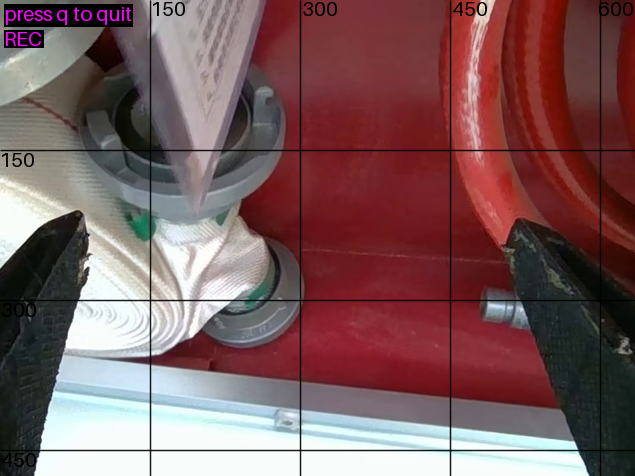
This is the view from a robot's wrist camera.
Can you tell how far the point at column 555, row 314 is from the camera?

112 millimeters.

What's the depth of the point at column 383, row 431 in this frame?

413 millimeters.

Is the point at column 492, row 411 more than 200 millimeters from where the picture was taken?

Yep.

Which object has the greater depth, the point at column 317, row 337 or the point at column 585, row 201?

The point at column 317, row 337.

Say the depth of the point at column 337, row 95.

354 millimeters.

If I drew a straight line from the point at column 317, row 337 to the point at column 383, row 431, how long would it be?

118 millimeters.

